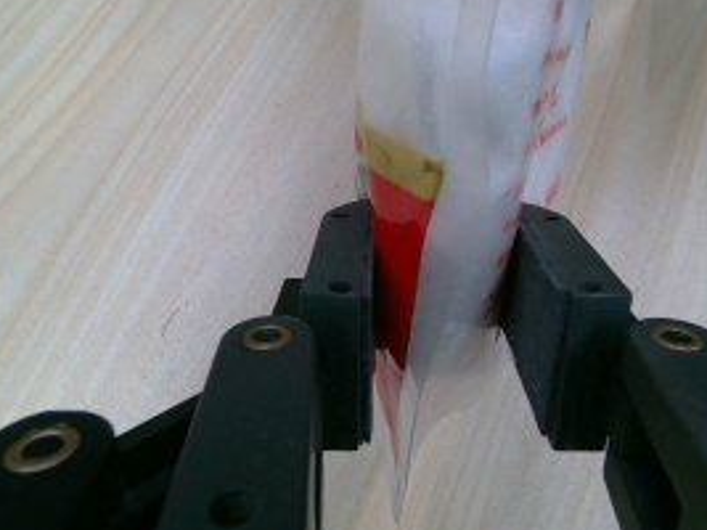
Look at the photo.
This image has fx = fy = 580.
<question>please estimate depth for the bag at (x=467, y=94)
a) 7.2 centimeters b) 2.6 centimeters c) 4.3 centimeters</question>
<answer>a</answer>
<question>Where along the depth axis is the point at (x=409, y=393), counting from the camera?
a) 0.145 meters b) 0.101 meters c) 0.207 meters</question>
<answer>b</answer>
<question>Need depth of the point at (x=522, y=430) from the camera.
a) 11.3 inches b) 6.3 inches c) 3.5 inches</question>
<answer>b</answer>
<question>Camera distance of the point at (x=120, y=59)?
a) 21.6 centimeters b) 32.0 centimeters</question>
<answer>a</answer>
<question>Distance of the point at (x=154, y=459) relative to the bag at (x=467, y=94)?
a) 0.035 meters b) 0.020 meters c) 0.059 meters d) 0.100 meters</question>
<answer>c</answer>
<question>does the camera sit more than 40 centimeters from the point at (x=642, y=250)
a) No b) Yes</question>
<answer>a</answer>
